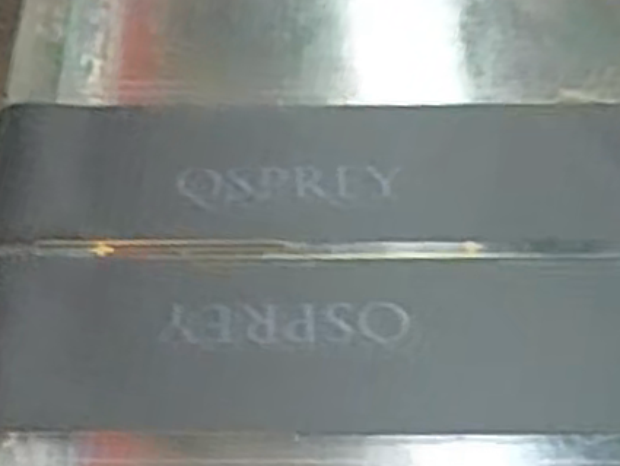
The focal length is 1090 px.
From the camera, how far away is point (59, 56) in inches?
32.00

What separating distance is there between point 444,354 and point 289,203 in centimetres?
15.0

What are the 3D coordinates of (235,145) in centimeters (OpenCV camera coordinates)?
(-5.3, -6.1, 77.1)

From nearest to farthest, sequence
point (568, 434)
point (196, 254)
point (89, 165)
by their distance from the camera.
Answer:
point (568, 434) → point (196, 254) → point (89, 165)

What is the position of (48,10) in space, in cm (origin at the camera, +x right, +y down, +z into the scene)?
(-20.8, -17.7, 87.2)

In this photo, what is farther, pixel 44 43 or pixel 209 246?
pixel 44 43

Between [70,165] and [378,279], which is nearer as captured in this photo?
[378,279]

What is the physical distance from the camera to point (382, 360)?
2.188 feet

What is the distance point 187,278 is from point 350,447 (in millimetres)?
153

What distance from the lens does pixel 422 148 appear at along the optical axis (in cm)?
77.2

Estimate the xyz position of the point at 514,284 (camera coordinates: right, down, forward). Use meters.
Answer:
(0.128, 0.033, 0.704)

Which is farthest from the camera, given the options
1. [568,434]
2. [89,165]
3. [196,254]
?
[89,165]

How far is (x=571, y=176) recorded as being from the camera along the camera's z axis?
2.453 ft

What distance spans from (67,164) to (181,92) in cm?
9.8

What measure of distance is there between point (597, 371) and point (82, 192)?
1.177 feet

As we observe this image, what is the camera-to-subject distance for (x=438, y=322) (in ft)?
2.230

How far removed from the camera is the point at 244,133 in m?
0.781

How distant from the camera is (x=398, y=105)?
801 millimetres

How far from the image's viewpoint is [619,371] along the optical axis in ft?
2.139

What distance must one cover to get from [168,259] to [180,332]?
0.048m

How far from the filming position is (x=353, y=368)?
2.208 feet

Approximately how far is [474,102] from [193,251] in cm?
23.9

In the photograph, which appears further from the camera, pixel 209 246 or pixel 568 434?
pixel 209 246
